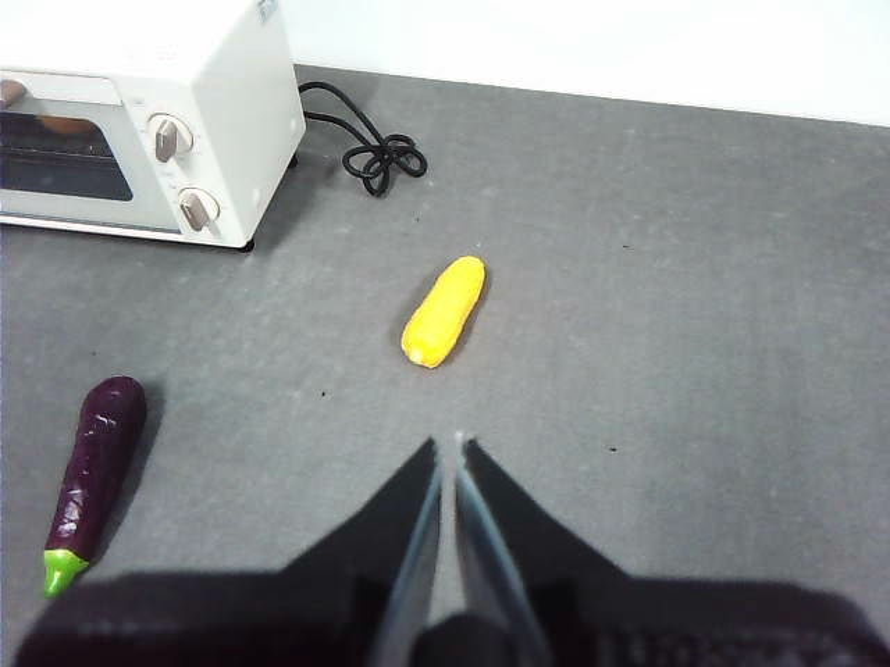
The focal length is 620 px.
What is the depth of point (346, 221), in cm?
67.5
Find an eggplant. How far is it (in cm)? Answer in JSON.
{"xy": [113, 410], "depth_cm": 47.9}
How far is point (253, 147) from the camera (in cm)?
58.9
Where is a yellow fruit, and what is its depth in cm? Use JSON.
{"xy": [434, 327], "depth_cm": 53.7}
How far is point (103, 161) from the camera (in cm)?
54.2
